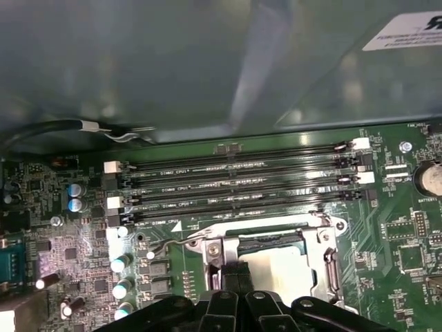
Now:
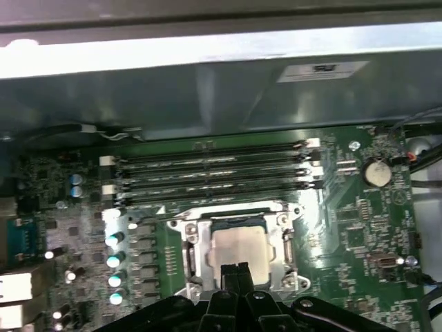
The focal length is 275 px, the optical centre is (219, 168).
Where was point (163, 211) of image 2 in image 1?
[180, 228]
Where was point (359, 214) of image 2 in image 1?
[414, 229]
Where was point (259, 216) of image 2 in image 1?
[295, 233]
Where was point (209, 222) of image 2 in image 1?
[236, 241]
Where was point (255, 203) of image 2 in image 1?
[290, 216]
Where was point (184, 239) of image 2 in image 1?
[205, 262]
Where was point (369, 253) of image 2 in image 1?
[429, 276]
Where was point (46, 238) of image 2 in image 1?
[38, 263]
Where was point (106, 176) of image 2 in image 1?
[110, 186]
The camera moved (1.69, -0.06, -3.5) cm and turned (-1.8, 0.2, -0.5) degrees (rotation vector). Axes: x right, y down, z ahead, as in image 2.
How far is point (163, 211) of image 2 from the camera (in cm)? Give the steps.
In image 1: (180, 228)
Lens distortion: small
Corrected for the turn = (180, 228) rotated by (1.8, -0.2, 0.5) degrees = (179, 219)
Parallax in x = 179 - 163 = 16 px
Pixels from centre = 179 - 219 = -40 px
Depth = (focal length * move right - pixels from centre * move ahead) / parallax = (275 * 1.69 - (-40) * (-3.5)) / 16 = (464.75 - 140) / 16 = 324.75 / 16 = 20.3 cm
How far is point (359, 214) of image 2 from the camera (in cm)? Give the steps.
In image 1: (414, 229)
Lens distortion: small
Corrected for the turn = (414, 229) rotated by (1.8, -0.2, 0.5) degrees = (411, 222)
Parallax in x = 411 - 359 = 52 px
Pixels from centre = 411 - 219 = 192 px
Depth = (focal length * move right - pixels from centre * move ahead) / parallax = (275 * 1.69 - 192 * (-3.5)) / 52 = (464.75 - (-672)) / 52 = 1136.75 / 52 = 21.9 cm
